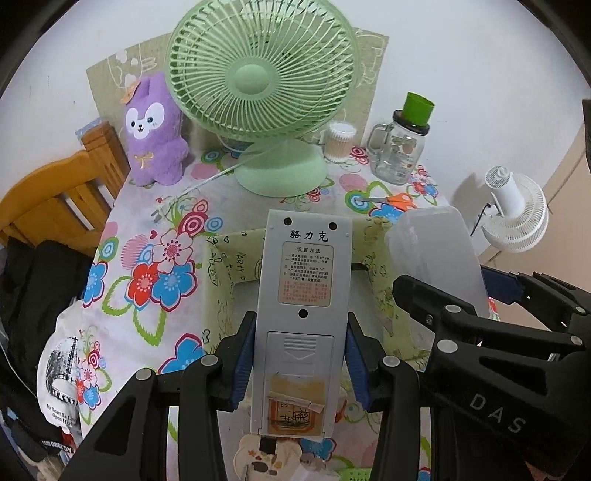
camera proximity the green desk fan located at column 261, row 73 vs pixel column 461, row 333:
pixel column 461, row 333
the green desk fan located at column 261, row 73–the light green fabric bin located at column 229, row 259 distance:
19.2 cm
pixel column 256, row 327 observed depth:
10.1 cm
